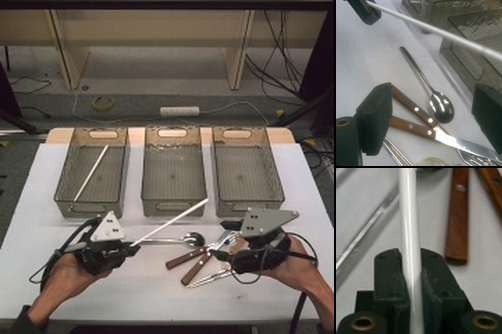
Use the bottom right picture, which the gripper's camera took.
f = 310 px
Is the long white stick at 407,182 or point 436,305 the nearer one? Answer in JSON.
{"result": "point 436,305"}

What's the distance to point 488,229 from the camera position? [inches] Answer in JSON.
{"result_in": 9.1}

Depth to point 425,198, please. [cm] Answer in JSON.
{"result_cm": 23.9}

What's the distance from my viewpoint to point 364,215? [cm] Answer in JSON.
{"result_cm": 22.6}

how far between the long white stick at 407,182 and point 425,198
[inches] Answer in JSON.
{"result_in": 5.6}

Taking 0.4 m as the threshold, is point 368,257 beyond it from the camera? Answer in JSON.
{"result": false}

